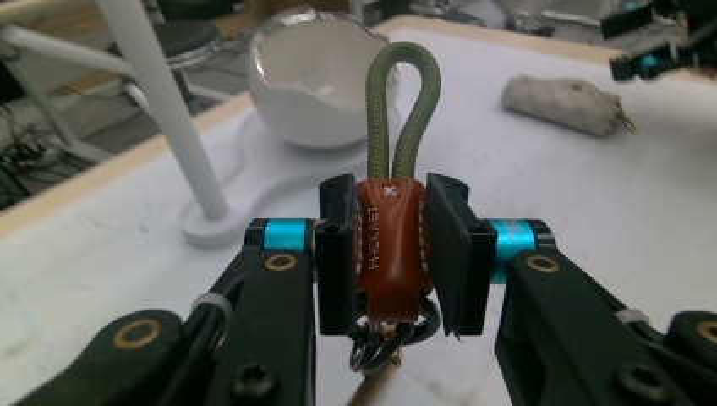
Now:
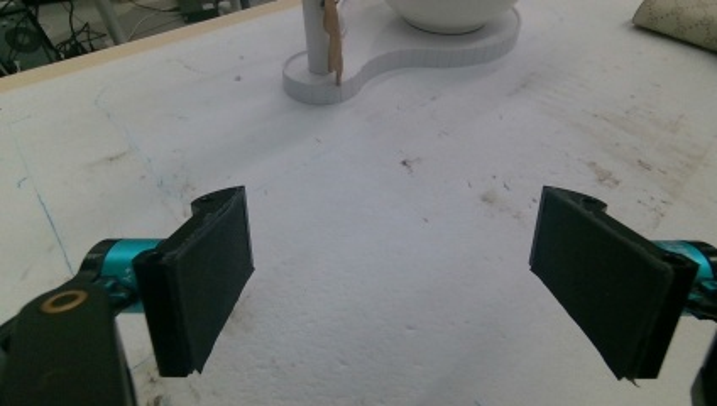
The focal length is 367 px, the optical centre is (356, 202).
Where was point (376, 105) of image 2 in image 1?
hidden
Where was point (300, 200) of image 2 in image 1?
hidden
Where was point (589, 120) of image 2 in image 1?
hidden
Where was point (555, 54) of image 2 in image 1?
[434, 151]
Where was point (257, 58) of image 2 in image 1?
[163, 201]
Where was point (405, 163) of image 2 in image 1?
hidden
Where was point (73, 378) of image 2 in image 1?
on the gripper
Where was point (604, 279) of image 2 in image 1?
on the gripper
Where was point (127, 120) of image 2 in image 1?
[31, 300]
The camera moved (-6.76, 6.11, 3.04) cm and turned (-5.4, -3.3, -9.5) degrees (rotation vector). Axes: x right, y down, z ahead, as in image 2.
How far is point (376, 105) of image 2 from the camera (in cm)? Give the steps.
Match in image 1: hidden, so can't triangulate
Depth by eye ≈ 26.0 cm
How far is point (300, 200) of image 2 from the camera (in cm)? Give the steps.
Match in image 1: hidden, so can't triangulate
Depth by eye ≈ 19.7 cm
